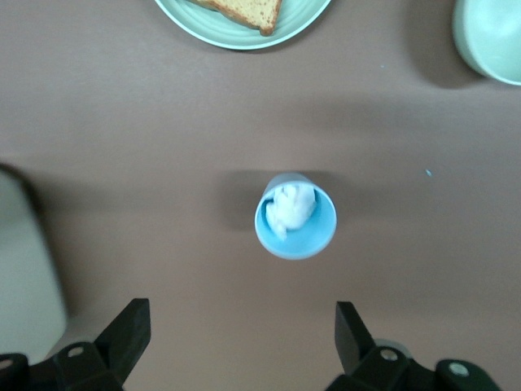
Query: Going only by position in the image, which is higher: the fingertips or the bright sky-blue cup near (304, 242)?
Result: In the image, the bright sky-blue cup near (304, 242) appears higher than the fingertips.
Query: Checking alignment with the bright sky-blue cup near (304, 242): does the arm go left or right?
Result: Easy: right.
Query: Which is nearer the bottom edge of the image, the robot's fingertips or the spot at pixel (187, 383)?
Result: The spot at pixel (187, 383) is closer to the bottom edge than the robot's fingertips.
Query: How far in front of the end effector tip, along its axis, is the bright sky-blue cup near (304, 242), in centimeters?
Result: Roughly 16.3 centimeters.
